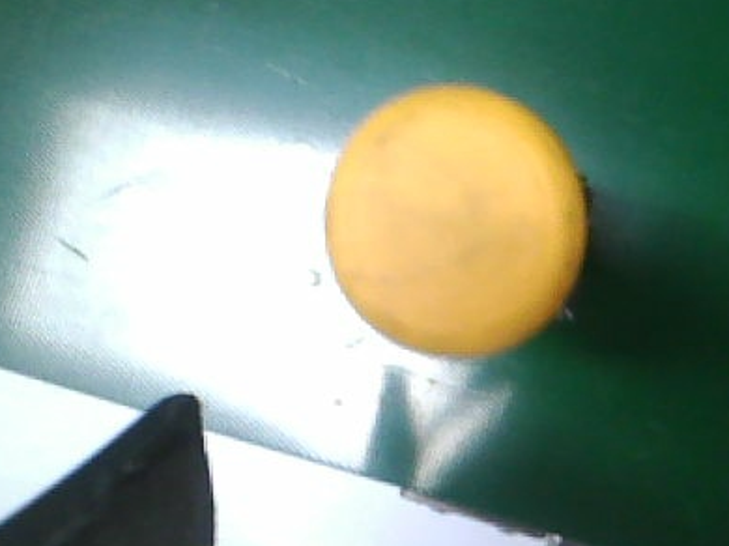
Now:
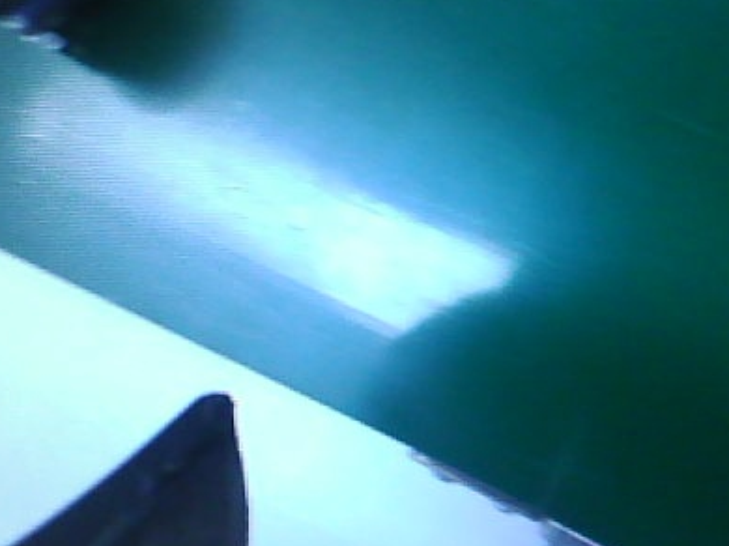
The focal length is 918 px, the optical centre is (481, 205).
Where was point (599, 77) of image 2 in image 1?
[552, 52]
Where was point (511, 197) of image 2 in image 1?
hidden
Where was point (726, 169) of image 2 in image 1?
[700, 125]
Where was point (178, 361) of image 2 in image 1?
hidden
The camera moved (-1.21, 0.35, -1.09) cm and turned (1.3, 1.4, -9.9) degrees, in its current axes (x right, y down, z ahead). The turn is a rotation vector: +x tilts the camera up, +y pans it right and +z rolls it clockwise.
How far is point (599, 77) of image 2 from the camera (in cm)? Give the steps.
Same point in image 1: (552, 52)
Lens distortion: small
Without the rotation = (552, 52) rotated by (-1.3, -1.4, 9.9) degrees = (553, 86)
Disparity in x = 553 - 599 = -46 px
Pixels from centre = 553 - 481 = 72 px
Depth = (focal length * move right - pixels from centre * move ahead) / disparity = (918 * (-1.21) - 72 * (-1.09)) / (-46) = (-1110.78 - (-78.48)) / (-46) = -1032.3 / (-46) = 22.4 cm
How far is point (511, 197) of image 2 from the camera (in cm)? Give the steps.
Same point in image 1: hidden, so can't triangulate
Depth by eye: about 21.6 cm
